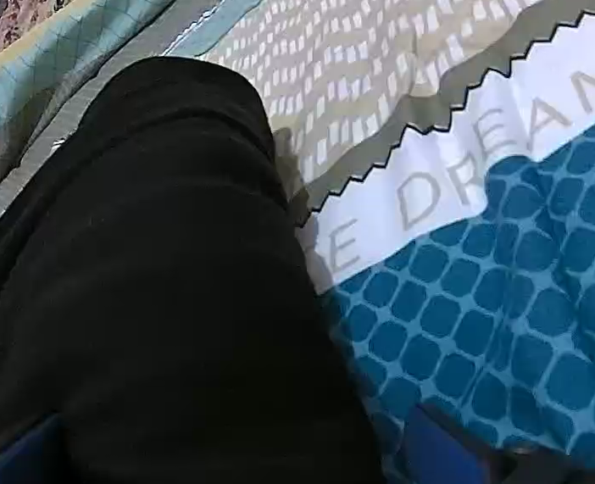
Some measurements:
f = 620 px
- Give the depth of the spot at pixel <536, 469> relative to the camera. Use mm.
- It's 83 mm away.
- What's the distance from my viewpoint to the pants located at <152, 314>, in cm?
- Close to 13 cm.
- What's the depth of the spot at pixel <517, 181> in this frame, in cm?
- Somewhere near 15 cm.
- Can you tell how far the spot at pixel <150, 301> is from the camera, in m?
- Close to 0.13 m.
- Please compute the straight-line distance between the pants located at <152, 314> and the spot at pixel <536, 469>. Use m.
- Roughly 0.08 m.
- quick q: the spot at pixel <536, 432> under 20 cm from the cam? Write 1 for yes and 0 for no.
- 1
